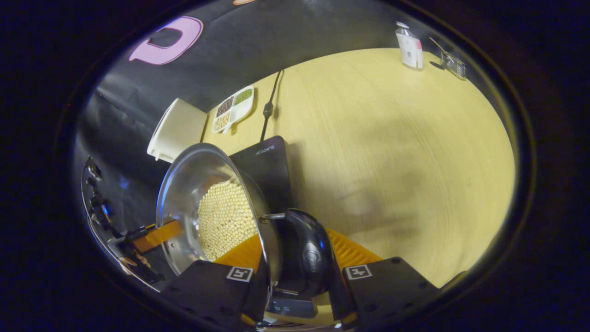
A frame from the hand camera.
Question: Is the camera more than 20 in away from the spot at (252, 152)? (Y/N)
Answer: N

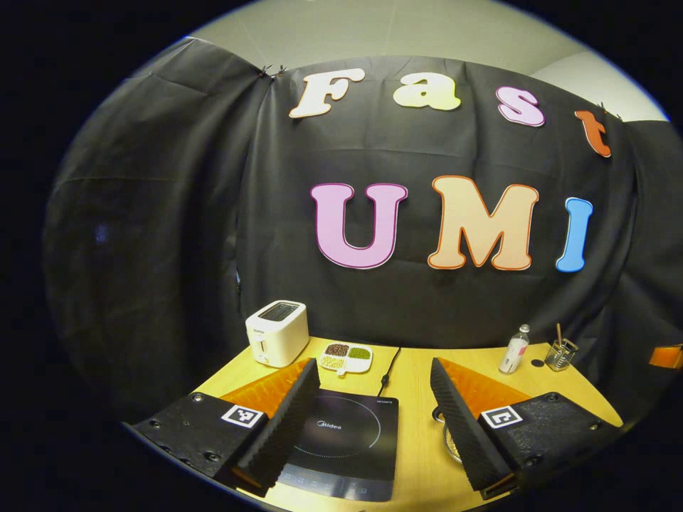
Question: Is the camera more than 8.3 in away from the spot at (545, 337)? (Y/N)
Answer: Y

